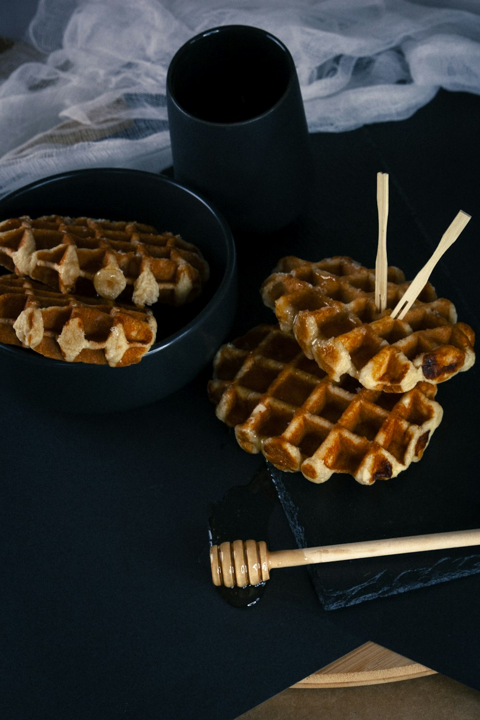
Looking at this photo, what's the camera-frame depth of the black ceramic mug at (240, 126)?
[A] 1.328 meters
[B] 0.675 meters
[B]
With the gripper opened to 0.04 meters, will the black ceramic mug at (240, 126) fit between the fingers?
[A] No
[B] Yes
[A]
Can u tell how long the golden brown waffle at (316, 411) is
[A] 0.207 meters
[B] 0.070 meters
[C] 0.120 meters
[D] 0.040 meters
[C]
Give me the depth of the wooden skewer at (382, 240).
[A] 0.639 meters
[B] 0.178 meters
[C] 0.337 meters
[A]
